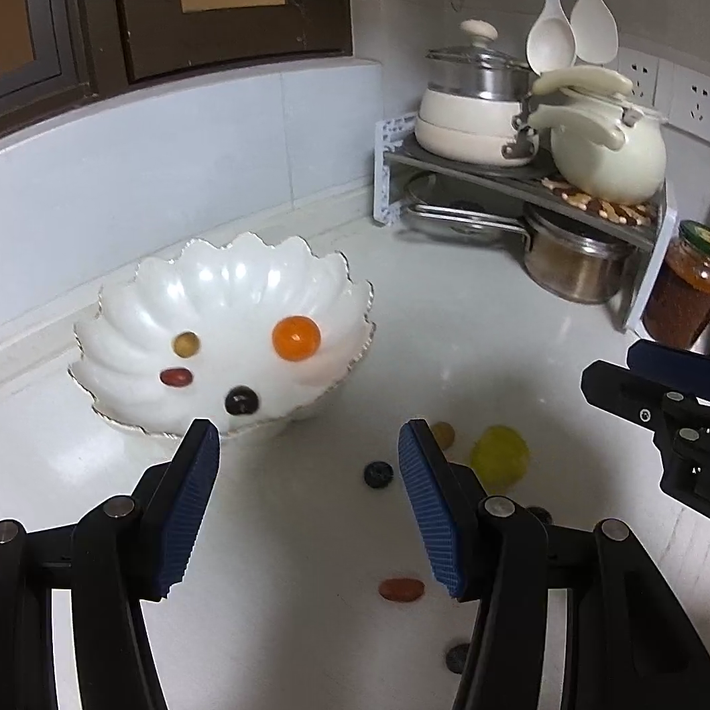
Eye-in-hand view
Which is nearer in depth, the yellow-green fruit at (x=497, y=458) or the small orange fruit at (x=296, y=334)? In the comparison between the yellow-green fruit at (x=497, y=458) and the small orange fruit at (x=296, y=334), the closer to the camera is the yellow-green fruit.
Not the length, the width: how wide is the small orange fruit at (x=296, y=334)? A gripper closing on the small orange fruit at (x=296, y=334) needs an opening of about 4.5 cm.
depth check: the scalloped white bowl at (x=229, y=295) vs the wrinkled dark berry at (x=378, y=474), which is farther Between the wrinkled dark berry at (x=378, y=474) and the scalloped white bowl at (x=229, y=295), the one that lies farther from the camera is the scalloped white bowl.
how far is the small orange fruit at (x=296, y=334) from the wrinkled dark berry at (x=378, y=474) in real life The segment joining the wrinkled dark berry at (x=378, y=474) and the small orange fruit at (x=296, y=334) has a length of 14.9 cm.
